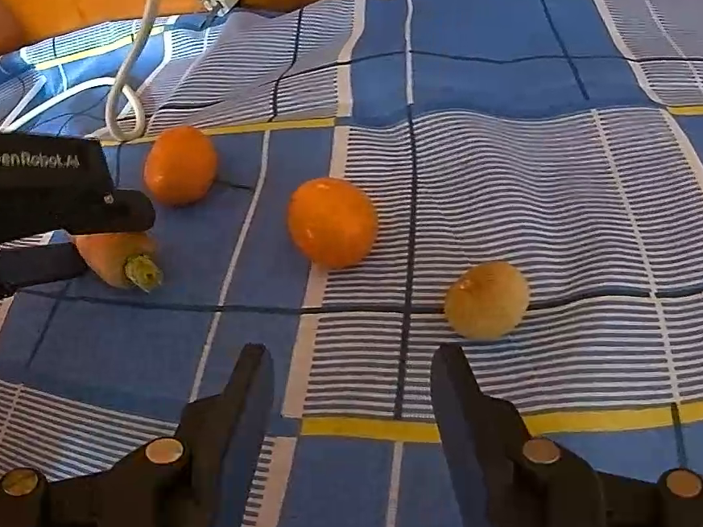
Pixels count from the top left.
> Is the gripper opening of 1 cm too narrow to fit around the yellowish fruit at pixel column 489, row 300?
[a] No
[b] Yes
[b]
> If the camera stays put, does the yellowish fruit at pixel column 489, row 300 need to go right or left to end up horizontally centred?
[a] left
[b] right
[a]
